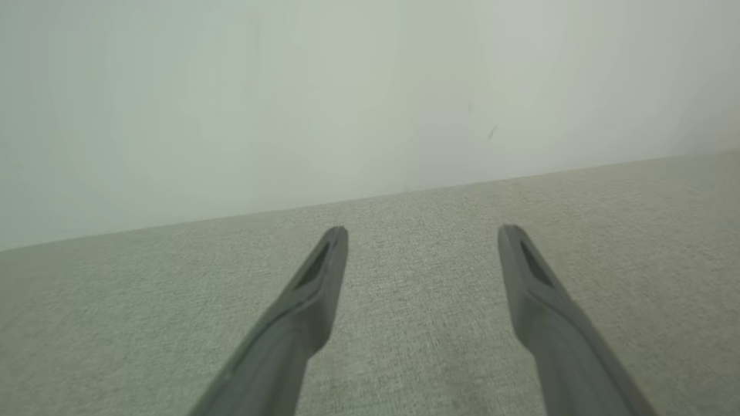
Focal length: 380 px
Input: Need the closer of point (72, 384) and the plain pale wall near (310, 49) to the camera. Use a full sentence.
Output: Measured from the camera, the closer of point (72, 384) and the plain pale wall near (310, 49) is point (72, 384).
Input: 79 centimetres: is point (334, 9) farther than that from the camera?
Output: no
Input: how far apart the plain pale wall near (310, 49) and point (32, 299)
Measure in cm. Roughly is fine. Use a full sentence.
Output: The plain pale wall near (310, 49) and point (32, 299) are 32 centimetres apart.
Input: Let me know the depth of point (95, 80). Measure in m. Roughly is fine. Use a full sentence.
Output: Point (95, 80) lies at roughly 0.41 metres from the camera.
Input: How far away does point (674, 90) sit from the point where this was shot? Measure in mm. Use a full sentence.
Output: From where the picture was taken, point (674, 90) is about 484 millimetres away.
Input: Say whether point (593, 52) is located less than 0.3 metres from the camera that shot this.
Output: no
